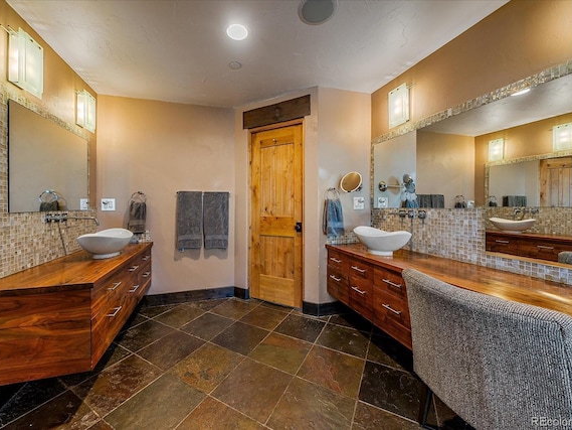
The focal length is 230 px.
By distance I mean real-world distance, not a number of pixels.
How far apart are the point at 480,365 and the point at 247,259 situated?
2295 mm

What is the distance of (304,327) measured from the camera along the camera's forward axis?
2186mm

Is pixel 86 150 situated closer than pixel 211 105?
Yes

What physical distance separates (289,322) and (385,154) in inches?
78.1

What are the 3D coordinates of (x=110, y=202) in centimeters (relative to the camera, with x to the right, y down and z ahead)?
(-197, -14, 242)

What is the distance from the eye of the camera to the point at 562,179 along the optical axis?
4.25 feet

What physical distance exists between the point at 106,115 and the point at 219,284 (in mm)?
2337

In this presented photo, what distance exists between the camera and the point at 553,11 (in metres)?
1.28

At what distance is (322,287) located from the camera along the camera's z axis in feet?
8.00

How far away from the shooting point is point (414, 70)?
2092 millimetres

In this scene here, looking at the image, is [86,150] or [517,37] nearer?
[517,37]

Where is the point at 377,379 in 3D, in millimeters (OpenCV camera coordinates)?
(606, 1098, 1548)

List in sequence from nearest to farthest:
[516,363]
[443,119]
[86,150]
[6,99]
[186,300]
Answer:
[516,363]
[6,99]
[443,119]
[86,150]
[186,300]

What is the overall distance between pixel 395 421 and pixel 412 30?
2.50 meters

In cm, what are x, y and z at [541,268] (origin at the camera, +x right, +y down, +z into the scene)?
(143, 30, 135)

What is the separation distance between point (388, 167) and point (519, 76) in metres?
1.07

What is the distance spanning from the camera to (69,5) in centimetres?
134

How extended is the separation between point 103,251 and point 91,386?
0.89 m

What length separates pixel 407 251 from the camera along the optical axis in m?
2.18

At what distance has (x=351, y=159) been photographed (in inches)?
99.3

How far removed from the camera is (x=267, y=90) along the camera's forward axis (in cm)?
243

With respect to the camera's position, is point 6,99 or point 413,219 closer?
point 6,99

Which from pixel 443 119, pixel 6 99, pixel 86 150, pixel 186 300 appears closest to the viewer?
pixel 6 99
